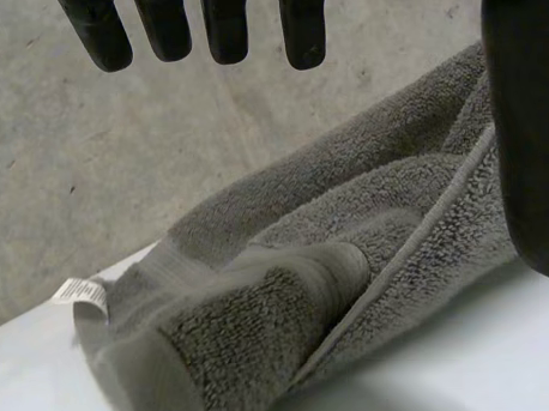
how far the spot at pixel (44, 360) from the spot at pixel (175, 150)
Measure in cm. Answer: 27.6
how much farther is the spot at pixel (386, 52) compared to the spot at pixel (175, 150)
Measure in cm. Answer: 10.3
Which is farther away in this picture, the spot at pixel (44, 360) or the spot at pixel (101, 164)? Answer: spot at pixel (101, 164)
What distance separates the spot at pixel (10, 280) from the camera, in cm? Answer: 53.8
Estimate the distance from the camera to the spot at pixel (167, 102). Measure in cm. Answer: 58.2
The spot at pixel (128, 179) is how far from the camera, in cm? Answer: 57.4
